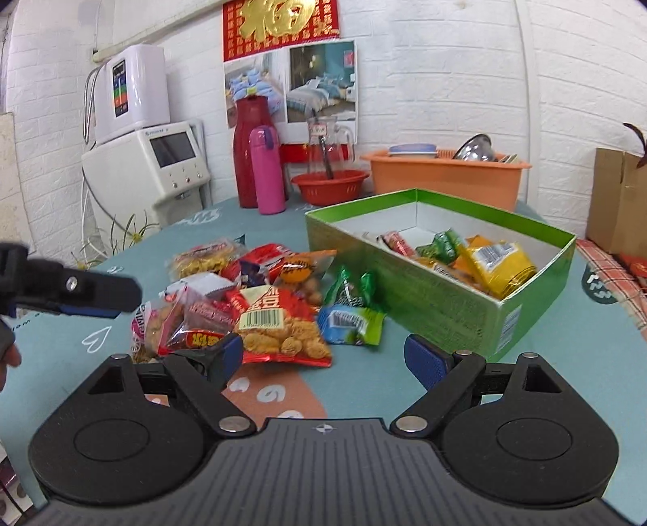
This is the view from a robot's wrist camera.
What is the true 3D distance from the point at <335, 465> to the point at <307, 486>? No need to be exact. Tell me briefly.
Best guess: 7 millimeters.
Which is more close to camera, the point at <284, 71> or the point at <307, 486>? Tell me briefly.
It looks like the point at <307, 486> is nearer.
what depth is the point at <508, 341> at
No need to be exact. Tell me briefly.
Roughly 202 millimeters from the viewpoint.
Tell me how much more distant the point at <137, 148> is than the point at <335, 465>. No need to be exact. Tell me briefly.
Looks like 628 millimeters.
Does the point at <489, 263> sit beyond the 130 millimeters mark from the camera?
Yes.
